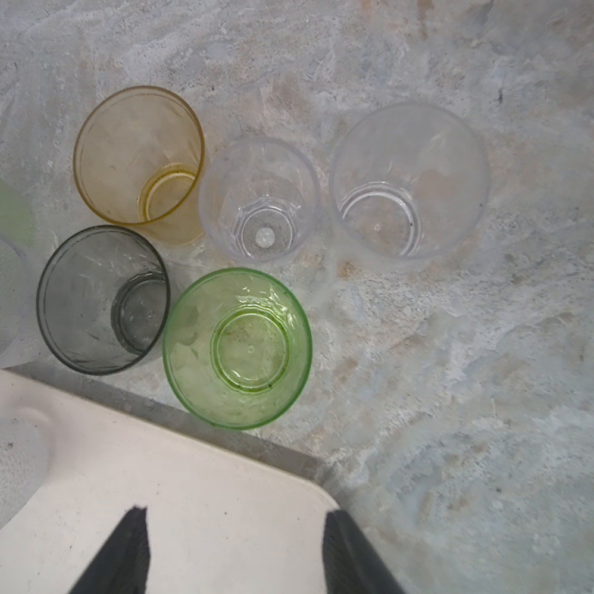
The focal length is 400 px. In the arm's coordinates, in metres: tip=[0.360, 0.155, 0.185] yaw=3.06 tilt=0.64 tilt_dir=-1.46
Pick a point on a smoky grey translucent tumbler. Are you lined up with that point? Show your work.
Smoky grey translucent tumbler: pixel (106, 285)
Where the gripper would land, going straight down: (270, 430)
Offset right in the picture ≈ -0.105 m
Offset up in the picture ≈ 0.090 m
Picture right, in the arm's axes = (cos(yaw), sin(yaw)) = (cos(3.06), sin(3.06)) = (-0.997, 0.082)
Picture up, in the arm's axes = (-sin(yaw), cos(yaw)) = (-0.082, -0.997)
Move = offset right * picture right + offset up * picture up = -0.105 * (-0.997, 0.082) + 0.090 * (-0.082, -0.997) = (0.097, -0.098) m
New position = tip + move = (0.360, 0.155) + (0.097, -0.098) = (0.457, 0.057) m
Distance to move = sqrt(0.097^2 + (-0.098)^2) = 0.138 m
Lined up (within 0.02 m)? 0.138 >= 0.02, so no
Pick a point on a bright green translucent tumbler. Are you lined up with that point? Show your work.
Bright green translucent tumbler: pixel (237, 335)
Where the gripper would land, going straight down: (270, 430)
Offset right in the picture ≈ -0.021 m
Offset up in the picture ≈ 0.058 m
Picture right, in the arm's axes = (cos(yaw), sin(yaw)) = (cos(3.06), sin(3.06)) = (-0.997, 0.082)
Picture up, in the arm's axes = (-sin(yaw), cos(yaw)) = (-0.082, -0.997)
Move = offset right * picture right + offset up * picture up = -0.021 * (-0.997, 0.082) + 0.058 * (-0.082, -0.997) = (0.016, -0.060) m
New position = tip + move = (0.360, 0.155) + (0.016, -0.060) = (0.376, 0.095) m
Distance to move = sqrt(0.016^2 + (-0.060)^2) = 0.062 m
Lined up (within 0.02 m)? 0.062 >= 0.02, so no
